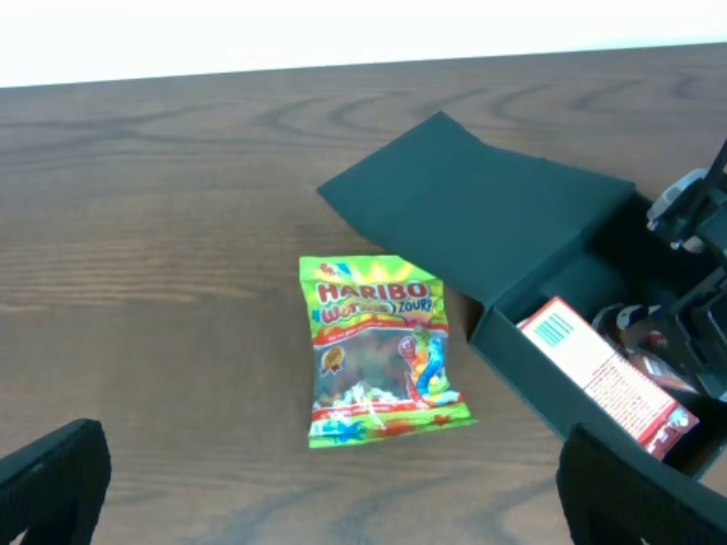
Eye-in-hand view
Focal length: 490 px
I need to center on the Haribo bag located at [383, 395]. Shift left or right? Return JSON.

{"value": "right"}

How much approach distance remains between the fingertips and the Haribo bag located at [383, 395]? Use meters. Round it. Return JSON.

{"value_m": 0.26}

